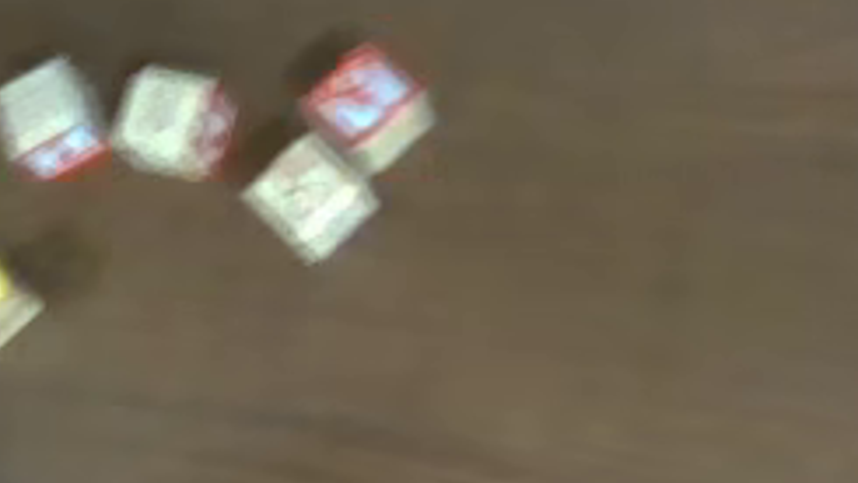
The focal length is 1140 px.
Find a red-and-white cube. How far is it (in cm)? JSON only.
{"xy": [372, 113], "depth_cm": 41.5}
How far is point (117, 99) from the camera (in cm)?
47.3
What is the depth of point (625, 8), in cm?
43.7
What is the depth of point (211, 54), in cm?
46.9
